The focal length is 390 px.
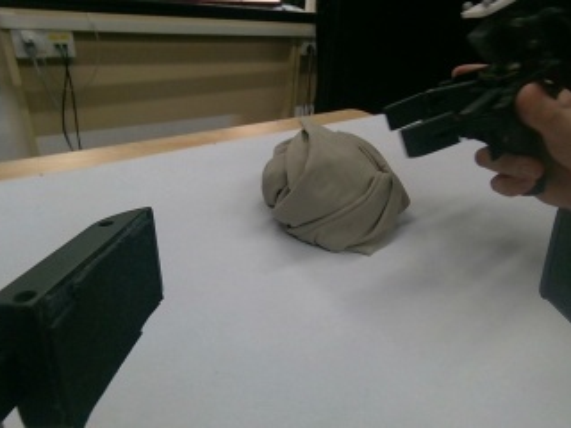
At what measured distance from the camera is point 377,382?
0.705 feet

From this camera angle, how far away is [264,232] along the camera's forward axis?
339 millimetres

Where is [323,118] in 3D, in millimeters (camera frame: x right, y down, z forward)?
(73, -180, 724)

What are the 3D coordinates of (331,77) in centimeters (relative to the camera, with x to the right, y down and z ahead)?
(18.9, -56.4, 158.3)

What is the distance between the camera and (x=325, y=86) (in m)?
1.619

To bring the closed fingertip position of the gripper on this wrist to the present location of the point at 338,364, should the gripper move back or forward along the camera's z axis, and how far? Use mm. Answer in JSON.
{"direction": "forward", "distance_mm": 112}

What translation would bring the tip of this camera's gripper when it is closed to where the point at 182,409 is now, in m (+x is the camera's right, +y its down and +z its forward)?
(-0.068, 0.092, 0.085)

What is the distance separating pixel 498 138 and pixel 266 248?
0.635 feet

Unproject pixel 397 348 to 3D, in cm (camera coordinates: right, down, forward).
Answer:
(7.0, 8.4, 23.6)

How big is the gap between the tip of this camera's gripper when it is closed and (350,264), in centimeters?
20.3

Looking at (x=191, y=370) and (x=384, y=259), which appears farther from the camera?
(x=384, y=259)

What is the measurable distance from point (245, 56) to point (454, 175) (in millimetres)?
1396

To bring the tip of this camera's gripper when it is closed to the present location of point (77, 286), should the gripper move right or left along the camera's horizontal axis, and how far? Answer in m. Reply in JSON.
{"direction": "left", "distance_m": 0.050}

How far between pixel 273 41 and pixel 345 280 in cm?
164.1

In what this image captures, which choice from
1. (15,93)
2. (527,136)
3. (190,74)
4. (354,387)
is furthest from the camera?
(190,74)

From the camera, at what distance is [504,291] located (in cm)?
29.0

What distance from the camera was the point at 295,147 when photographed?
0.323m

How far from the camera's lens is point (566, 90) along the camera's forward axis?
255 millimetres

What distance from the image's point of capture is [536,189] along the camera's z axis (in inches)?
11.32

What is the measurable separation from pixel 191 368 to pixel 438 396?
0.451 ft

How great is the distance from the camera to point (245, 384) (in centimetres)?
21.0

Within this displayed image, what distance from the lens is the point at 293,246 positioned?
12.76 inches

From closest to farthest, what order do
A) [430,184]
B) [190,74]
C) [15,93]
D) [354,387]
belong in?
[354,387] → [430,184] → [15,93] → [190,74]

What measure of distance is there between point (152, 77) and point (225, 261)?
1.388 meters

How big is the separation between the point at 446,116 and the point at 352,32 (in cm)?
132.7

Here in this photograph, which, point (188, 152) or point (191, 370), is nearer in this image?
point (191, 370)

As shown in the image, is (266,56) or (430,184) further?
(266,56)
